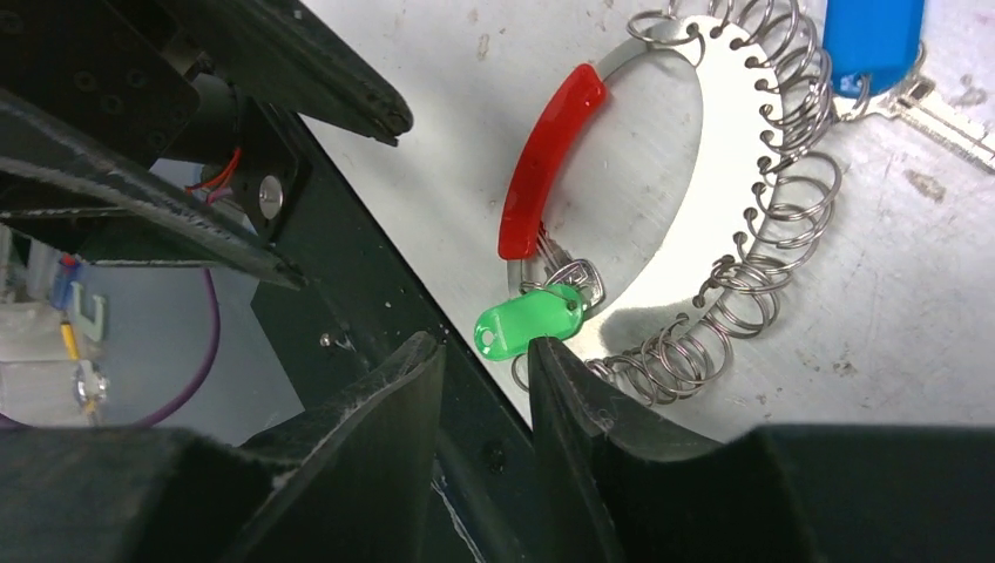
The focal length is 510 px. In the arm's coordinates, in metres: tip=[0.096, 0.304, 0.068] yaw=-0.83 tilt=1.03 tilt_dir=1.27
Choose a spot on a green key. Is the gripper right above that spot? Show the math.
Green key: at (543, 313)
Where the gripper would land: (593, 322)
Gap right in the image ≈ -0.014 m
Gap up in the image ≈ 0.004 m
Image right, in the arm's axes = (cos(yaw), sin(yaw)) = (cos(-0.83), sin(-0.83)) = (0.675, -0.738)
Image up, in the arm's axes = (-sin(yaw), cos(yaw)) = (0.738, 0.675)
Move = gap right * image right + gap up * image up = -0.014 * (0.675, -0.738) + 0.004 * (0.738, 0.675) = (-0.006, 0.013) m
New position = tip + move = (0.096, 0.304) + (-0.006, 0.013) = (0.090, 0.317) m
Length of the move = sqrt((-0.006)^2 + 0.013^2) = 0.014 m
Lined up (within 0.02 m)? 0.014 < 0.02, so yes
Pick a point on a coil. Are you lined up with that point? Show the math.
Coil: at (668, 368)
Where the gripper would land: (593, 322)
Gap right in the image ≈ 0.030 m
Gap up in the image ≈ -0.014 m
Image right, in the arm's axes = (cos(yaw), sin(yaw)) = (cos(-0.83), sin(-0.83)) = (0.675, -0.738)
Image up, in the arm's axes = (-sin(yaw), cos(yaw)) = (0.738, 0.675)
Move = gap right * image right + gap up * image up = 0.030 * (0.675, -0.738) + (-0.014) * (0.738, 0.675) = (0.010, -0.032) m
New position = tip + move = (0.096, 0.304) + (0.010, -0.032) = (0.106, 0.272) m
Length of the move = sqrt(0.010^2 + (-0.032)^2) = 0.034 m
Lined up (within 0.02 m)? 0.034 >= 0.02, so no
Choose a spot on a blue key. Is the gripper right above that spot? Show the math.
Blue key: at (872, 26)
Where the gripper would land: (593, 322)
Gap right in the image ≈ 0.087 m
Gap up in the image ≈ 0.089 m
Image right, in the arm's axes = (cos(yaw), sin(yaw)) = (cos(-0.83), sin(-0.83)) = (0.675, -0.738)
Image up, in the arm's axes = (-sin(yaw), cos(yaw)) = (0.738, 0.675)
Move = gap right * image right + gap up * image up = 0.087 * (0.675, -0.738) + 0.089 * (0.738, 0.675) = (0.124, -0.004) m
New position = tip + move = (0.096, 0.304) + (0.124, -0.004) = (0.220, 0.300) m
Length of the move = sqrt(0.124^2 + (-0.004)^2) = 0.124 m
Lined up (within 0.02 m)? 0.124 >= 0.02, so no
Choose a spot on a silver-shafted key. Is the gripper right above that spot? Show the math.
Silver-shafted key: at (909, 102)
Where the gripper would land: (593, 322)
Gap right in the image ≈ 0.095 m
Gap up in the image ≈ 0.067 m
Image right, in the arm's axes = (cos(yaw), sin(yaw)) = (cos(-0.83), sin(-0.83)) = (0.675, -0.738)
Image up, in the arm's axes = (-sin(yaw), cos(yaw)) = (0.738, 0.675)
Move = gap right * image right + gap up * image up = 0.095 * (0.675, -0.738) + 0.067 * (0.738, 0.675) = (0.114, -0.025) m
New position = tip + move = (0.096, 0.304) + (0.114, -0.025) = (0.210, 0.279) m
Length of the move = sqrt(0.114^2 + (-0.025)^2) = 0.117 m
Lined up (within 0.02 m)? 0.117 >= 0.02, so no
